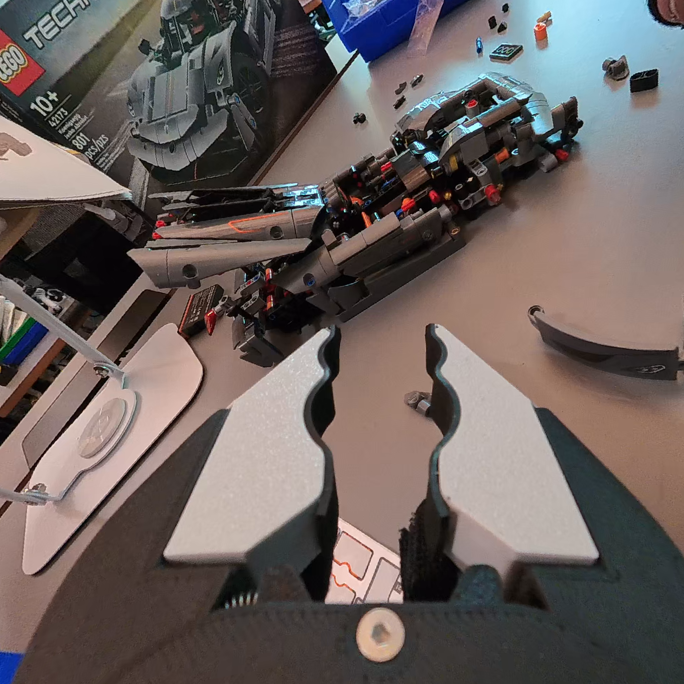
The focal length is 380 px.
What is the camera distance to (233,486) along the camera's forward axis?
0.244ft

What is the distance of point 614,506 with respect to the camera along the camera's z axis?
62 millimetres

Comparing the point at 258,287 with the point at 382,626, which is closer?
the point at 382,626

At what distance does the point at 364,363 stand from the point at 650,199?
0.597 feet

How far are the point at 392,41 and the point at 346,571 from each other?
0.649 meters

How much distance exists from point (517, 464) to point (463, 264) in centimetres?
19.4

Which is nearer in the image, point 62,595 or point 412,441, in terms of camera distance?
point 62,595

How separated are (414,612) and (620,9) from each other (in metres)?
0.444

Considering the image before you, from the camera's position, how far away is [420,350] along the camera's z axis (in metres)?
0.226

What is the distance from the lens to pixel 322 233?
259mm

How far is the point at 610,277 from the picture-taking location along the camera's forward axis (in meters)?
0.179

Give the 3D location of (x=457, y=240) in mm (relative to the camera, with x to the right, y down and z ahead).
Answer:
(77, -66, 250)

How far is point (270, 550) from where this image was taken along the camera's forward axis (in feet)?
0.209

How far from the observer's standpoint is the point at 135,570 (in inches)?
2.43

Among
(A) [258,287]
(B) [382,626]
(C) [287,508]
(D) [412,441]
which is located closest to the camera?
(B) [382,626]

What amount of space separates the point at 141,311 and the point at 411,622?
589 millimetres

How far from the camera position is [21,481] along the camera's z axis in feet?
1.550

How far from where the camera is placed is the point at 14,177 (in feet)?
1.178

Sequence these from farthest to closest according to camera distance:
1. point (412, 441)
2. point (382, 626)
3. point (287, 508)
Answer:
point (412, 441) > point (287, 508) > point (382, 626)

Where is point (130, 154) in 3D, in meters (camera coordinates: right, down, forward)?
(-0.249, -0.223, 0.513)

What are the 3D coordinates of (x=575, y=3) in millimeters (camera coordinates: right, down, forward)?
(213, -303, 346)

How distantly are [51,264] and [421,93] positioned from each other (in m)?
0.725

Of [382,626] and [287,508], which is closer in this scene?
[382,626]
